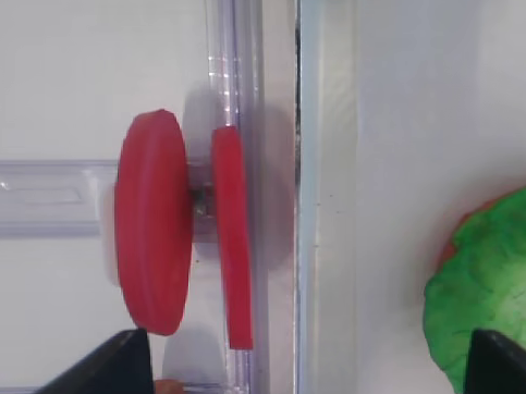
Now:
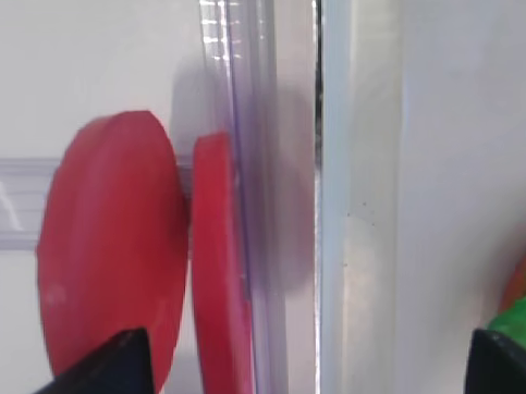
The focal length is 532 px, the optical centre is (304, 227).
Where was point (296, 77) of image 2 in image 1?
[279, 98]
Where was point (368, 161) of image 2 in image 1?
[333, 162]
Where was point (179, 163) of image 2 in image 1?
[188, 162]
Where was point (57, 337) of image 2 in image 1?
[125, 251]
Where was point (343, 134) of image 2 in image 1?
[314, 141]
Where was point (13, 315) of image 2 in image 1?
[38, 296]
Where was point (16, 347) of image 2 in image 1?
[37, 326]
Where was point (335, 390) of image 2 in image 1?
[309, 356]
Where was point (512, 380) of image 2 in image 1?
on the gripper
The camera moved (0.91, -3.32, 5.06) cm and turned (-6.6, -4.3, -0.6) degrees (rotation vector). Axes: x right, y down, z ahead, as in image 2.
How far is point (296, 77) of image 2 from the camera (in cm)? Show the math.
In image 1: (279, 98)
Lens distortion: small
Without the rotation = (279, 98) rotated by (6.6, 4.3, 0.6) degrees = (321, 31)
Parallax in y = 31 - 77 = -46 px
Pixels from centre = 31 - 227 = -196 px
Depth = (focal length × move down - pixels from centre × move ahead) / parallax = (532 × (-3.32) - (-196) × 5.06) / (-46) = (-1766.24 - (-991.76)) / (-46) = -774.48 / (-46) = 16.8 cm
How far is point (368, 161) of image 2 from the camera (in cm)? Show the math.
In image 1: (333, 162)
Lens distortion: small
Without the rotation = (333, 162) rotated by (6.6, 4.3, 0.6) degrees = (375, 98)
Parallax in y = 98 - 161 = -63 px
Pixels from centre = 98 - 227 = -129 px
Depth = (focal length × move down - pixels from centre × move ahead) / parallax = (532 × (-3.32) - (-129) × 5.06) / (-63) = (-1766.24 - (-652.74)) / (-63) = -1113.5 / (-63) = 17.7 cm
